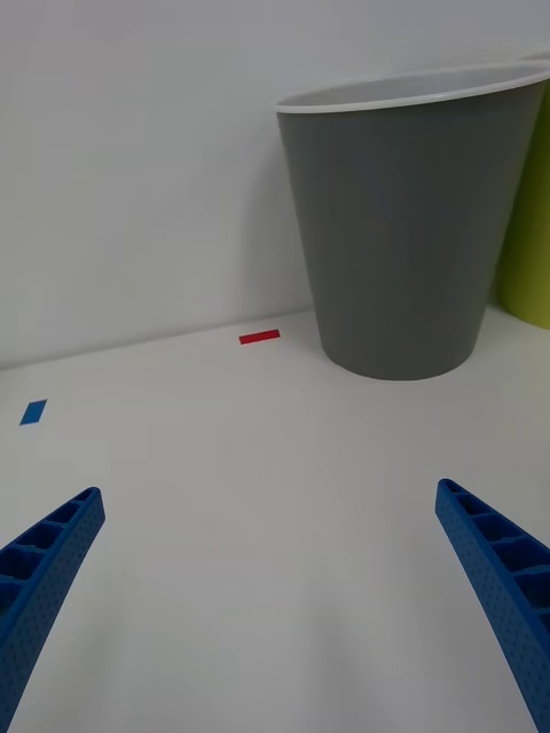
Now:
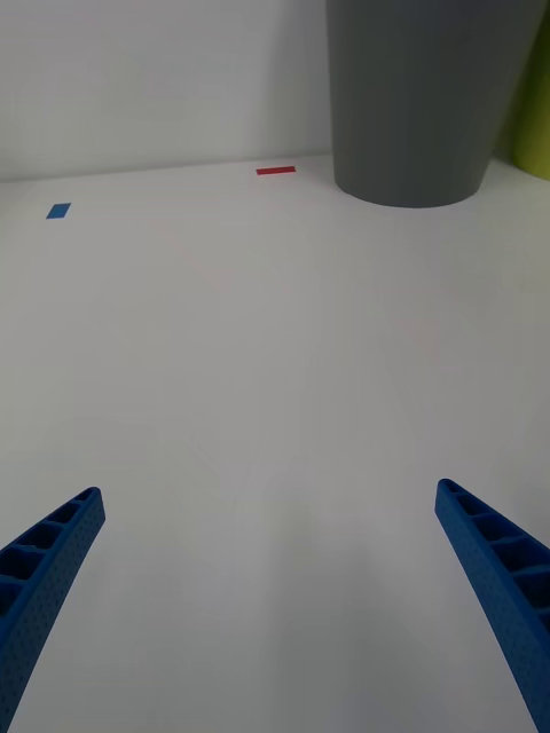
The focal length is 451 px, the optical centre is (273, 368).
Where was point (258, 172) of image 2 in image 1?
[241, 340]
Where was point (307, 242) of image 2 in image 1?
[300, 442]
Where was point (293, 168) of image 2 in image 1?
[277, 333]
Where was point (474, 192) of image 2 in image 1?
[470, 354]
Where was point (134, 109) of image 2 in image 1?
[108, 294]
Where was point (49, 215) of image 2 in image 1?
[23, 421]
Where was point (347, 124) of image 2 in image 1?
[328, 305]
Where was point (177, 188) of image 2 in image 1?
[157, 370]
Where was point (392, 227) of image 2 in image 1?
[390, 411]
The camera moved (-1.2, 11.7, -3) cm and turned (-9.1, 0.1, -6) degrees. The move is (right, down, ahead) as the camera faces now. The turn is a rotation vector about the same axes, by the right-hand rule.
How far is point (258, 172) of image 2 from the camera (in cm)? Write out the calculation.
In image 1: (241, 340)
Lens distortion: small
Corrected for the turn = (241, 340) rotated by (9.1, -0.1, 6) degrees = (246, 264)
Parallax in y = 264 - 172 = 92 px
Pixels from centre = 264 - 368 = -104 px
Depth = (focal length * move down - pixels from centre * move ahead) / parallax = (451 * 11.7 - (-104) * (-3)) / 92 = (5276.7 - 312) / 92 = 4964.7 / 92 = 54.0 cm
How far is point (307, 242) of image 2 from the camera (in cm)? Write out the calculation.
In image 1: (300, 442)
Lens distortion: small
Corrected for the turn = (300, 442) rotated by (9.1, -0.1, 6) degrees = (295, 372)
Parallax in y = 372 - 242 = 130 px
Pixels from centre = 372 - 368 = 4 px
Depth = (focal length * move down - pixels from centre * move ahead) / parallax = (451 * 11.7 - 4 * (-3)) / 130 = (5276.7 - (-12)) / 130 = 5288.7 / 130 = 40.7 cm
